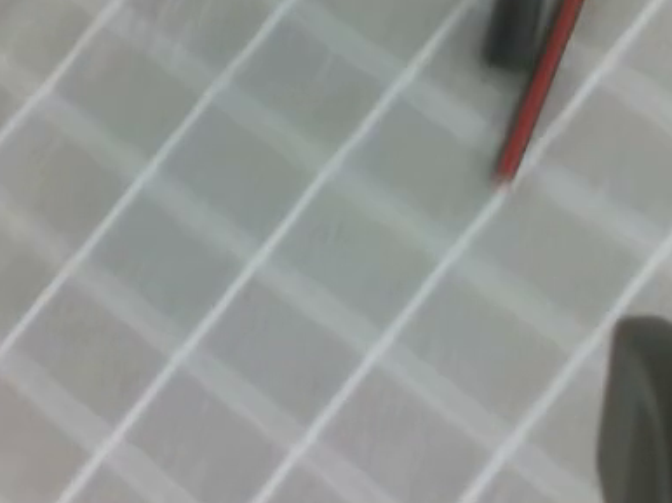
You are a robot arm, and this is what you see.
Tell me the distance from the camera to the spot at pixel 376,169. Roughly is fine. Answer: 34 cm.
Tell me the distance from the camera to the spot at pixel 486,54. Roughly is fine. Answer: 34 cm.
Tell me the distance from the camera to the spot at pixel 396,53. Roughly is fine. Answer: 35 cm.
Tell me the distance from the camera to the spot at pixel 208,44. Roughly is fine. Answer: 35 cm.
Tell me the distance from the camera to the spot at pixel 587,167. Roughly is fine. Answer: 33 cm.
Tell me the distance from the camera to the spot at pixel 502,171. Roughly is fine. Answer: 32 cm.
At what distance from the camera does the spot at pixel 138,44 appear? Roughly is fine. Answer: 36 cm.
